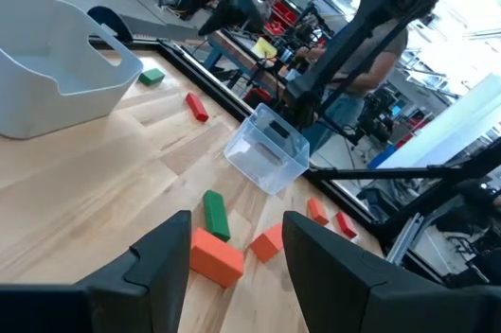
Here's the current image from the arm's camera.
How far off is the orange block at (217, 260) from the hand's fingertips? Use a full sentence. The orange block at (217, 260) is located 20.8cm from the end effector's fingertips.
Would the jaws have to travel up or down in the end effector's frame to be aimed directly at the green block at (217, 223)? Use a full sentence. To aim directly at the green block at (217, 223), the end effector must shift, in its own frame, down.
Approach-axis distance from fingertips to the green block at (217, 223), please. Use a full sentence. The approach depth from the fingertips to the green block at (217, 223) is about 23.2cm.
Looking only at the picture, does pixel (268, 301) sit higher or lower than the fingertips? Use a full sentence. In the picture, pixel (268, 301) appears lower than the fingertips.
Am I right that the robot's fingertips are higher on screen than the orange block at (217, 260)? Yes.
